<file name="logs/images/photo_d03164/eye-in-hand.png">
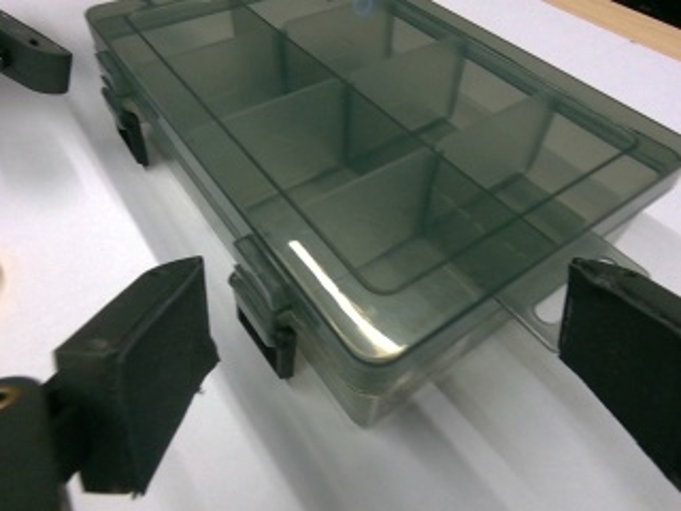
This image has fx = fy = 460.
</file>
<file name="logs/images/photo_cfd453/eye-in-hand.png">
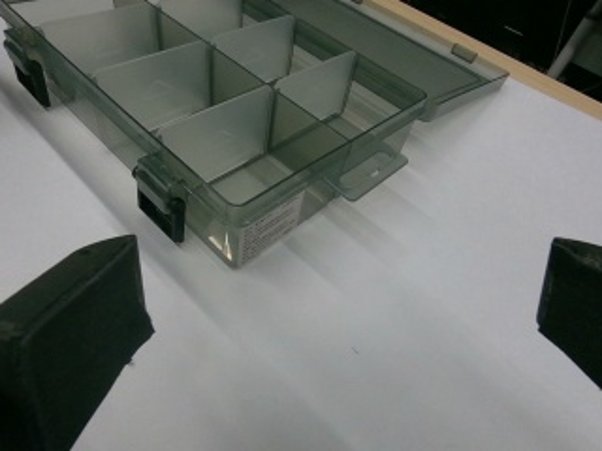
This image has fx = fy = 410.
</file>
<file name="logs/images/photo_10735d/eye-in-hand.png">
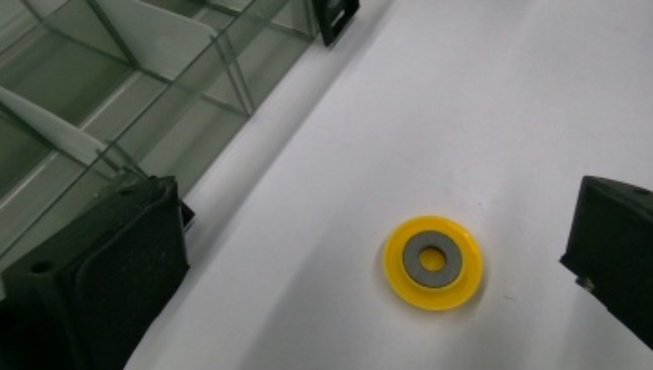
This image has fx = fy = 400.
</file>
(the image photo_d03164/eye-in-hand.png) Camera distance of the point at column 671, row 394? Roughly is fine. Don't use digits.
three inches
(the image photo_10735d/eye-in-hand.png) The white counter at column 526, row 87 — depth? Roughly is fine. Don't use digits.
six inches
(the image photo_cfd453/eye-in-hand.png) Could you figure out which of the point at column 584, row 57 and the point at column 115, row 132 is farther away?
the point at column 584, row 57
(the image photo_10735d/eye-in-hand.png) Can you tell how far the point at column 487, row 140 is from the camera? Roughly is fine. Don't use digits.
six inches
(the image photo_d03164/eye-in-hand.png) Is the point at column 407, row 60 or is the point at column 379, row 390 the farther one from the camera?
the point at column 407, row 60
